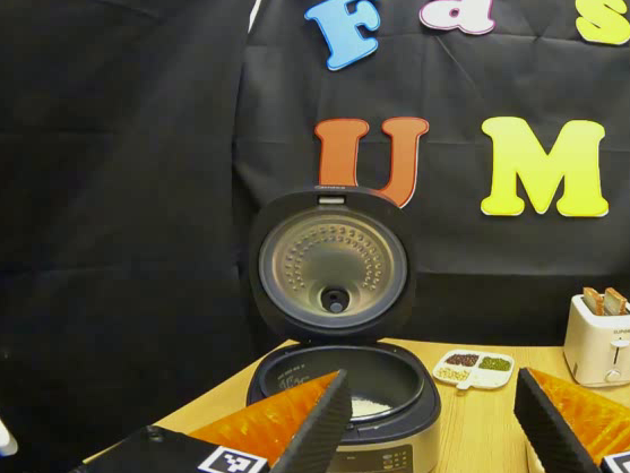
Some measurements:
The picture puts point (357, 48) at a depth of 945 millimeters.
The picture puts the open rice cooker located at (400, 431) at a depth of 300 millimeters.
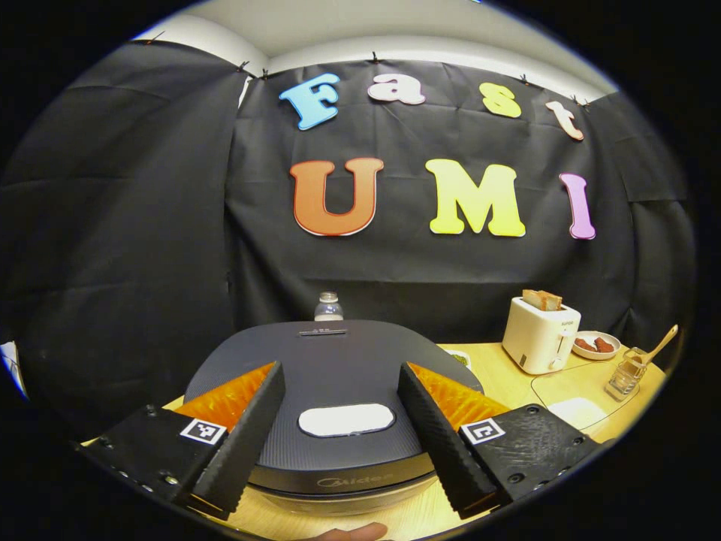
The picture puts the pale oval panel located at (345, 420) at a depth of 110 millimeters.
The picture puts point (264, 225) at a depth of 754 millimeters.
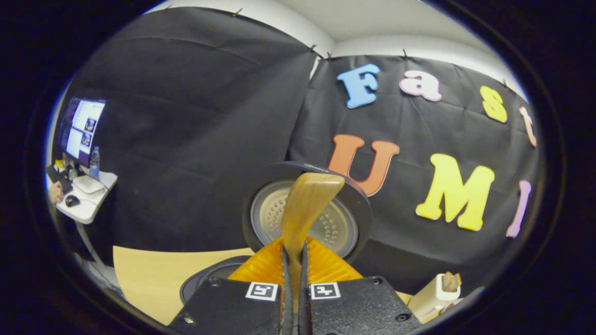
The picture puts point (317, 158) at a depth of 803 millimeters.
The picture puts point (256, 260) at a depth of 94 millimeters.
